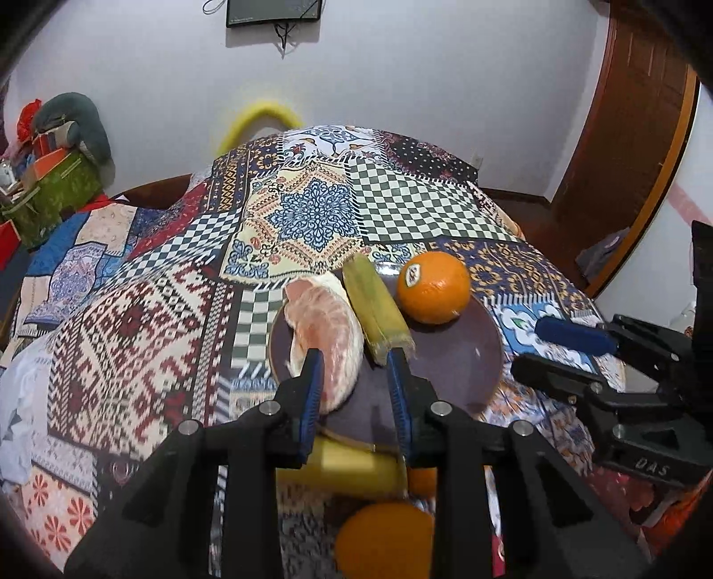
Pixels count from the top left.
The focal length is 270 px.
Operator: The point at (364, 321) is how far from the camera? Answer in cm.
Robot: It's 21.0 cm away.
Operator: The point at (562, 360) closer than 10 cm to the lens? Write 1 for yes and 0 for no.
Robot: 0
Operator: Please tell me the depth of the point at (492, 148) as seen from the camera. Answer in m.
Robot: Close to 1.439 m.
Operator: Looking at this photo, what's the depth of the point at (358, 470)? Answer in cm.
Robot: Estimated at 13.4 cm.
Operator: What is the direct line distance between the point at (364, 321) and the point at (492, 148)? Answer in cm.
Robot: Approximately 175.7 cm.
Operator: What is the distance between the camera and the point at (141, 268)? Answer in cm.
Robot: 28.0 cm, roughly.
